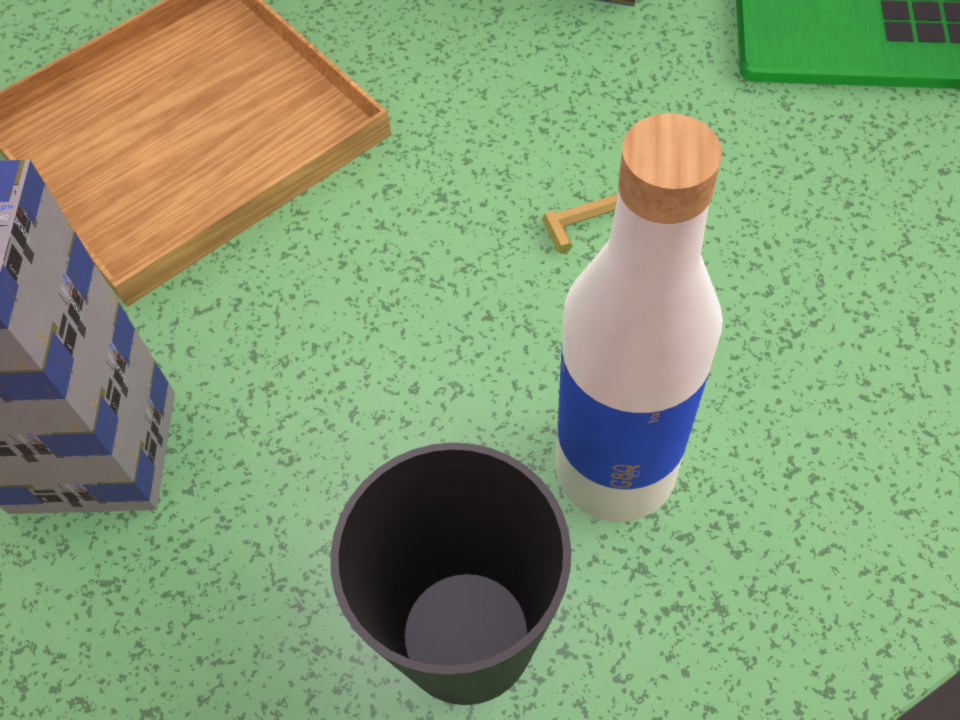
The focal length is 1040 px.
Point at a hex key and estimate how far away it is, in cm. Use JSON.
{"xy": [572, 217], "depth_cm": 58.4}
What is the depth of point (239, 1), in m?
0.690
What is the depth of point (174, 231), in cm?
59.5
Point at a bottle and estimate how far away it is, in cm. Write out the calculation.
Position in the image: (641, 328)
Edges: (568, 295), (718, 340)
Apparent span = sqrt((718 - 568)^2 + (340 - 295)^2) = 157 px
Real span ≈ 5.8 cm
Distance from the camera = focal length * real span / apparent span = 1040 * 5.8 / 157 = 38.4 cm
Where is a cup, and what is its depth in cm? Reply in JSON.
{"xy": [452, 567], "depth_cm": 47.8}
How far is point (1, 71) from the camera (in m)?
0.670
